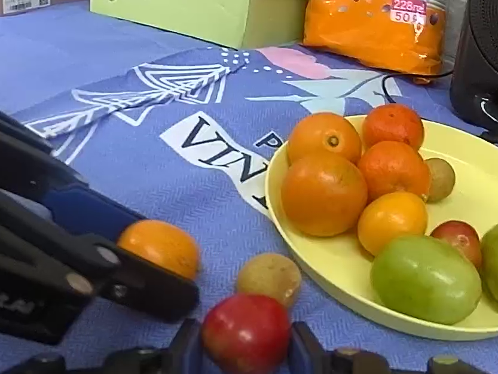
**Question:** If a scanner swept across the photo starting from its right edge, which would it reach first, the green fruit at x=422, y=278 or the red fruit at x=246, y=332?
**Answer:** The green fruit

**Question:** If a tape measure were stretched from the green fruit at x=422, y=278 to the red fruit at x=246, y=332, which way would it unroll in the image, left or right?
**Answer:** Left

